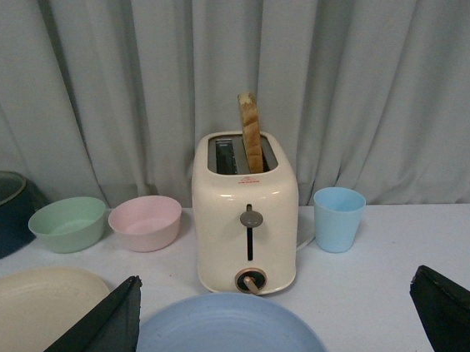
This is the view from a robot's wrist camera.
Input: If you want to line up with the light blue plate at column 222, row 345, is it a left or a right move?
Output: I'm going with left.
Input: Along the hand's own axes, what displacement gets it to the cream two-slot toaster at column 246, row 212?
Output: Go 2 mm right, 118 mm down and 230 mm forward.
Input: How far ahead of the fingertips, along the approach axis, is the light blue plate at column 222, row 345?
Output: About 170 mm along the axis.
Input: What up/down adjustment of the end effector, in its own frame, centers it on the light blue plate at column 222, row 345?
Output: In the gripper's frame, the vertical correction needed to align with the light blue plate at column 222, row 345 is 260 mm down.
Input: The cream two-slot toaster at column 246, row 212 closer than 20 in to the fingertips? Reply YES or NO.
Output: YES.
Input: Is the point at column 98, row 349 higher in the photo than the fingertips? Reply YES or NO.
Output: NO.
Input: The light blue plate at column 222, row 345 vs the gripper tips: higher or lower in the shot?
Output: The light blue plate at column 222, row 345 is lower in the shot.
